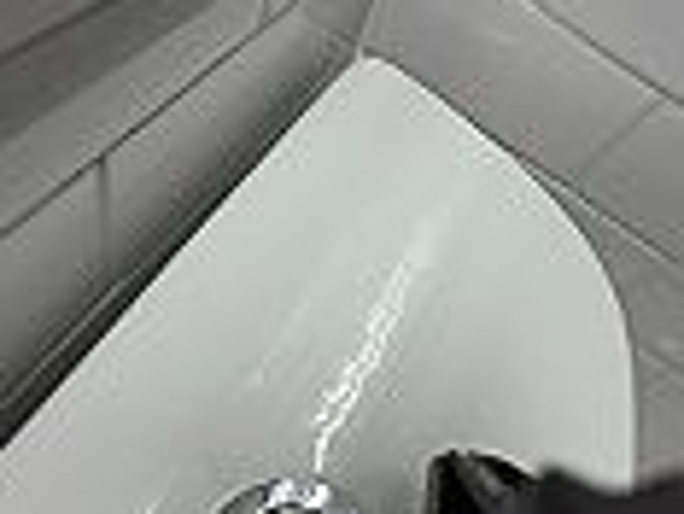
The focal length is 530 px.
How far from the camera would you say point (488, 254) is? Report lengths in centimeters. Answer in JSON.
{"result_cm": 23.8}
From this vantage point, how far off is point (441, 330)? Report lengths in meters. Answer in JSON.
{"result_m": 0.211}
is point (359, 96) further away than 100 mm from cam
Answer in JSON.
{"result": true}
